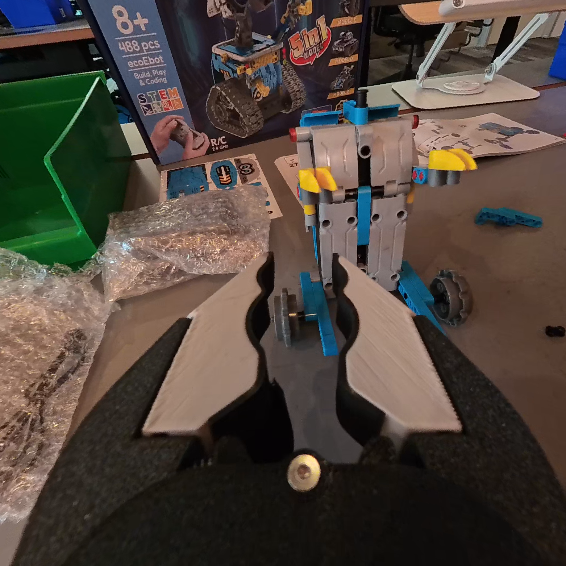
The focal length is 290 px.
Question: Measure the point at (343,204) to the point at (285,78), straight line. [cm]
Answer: 32.5

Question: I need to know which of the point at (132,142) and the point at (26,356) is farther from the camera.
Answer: point at (132,142)

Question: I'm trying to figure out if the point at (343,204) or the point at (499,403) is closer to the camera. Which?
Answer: point at (499,403)

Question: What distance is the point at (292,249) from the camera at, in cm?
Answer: 27.6

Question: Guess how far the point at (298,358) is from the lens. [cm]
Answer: 19.9

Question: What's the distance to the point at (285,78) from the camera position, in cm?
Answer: 40.0

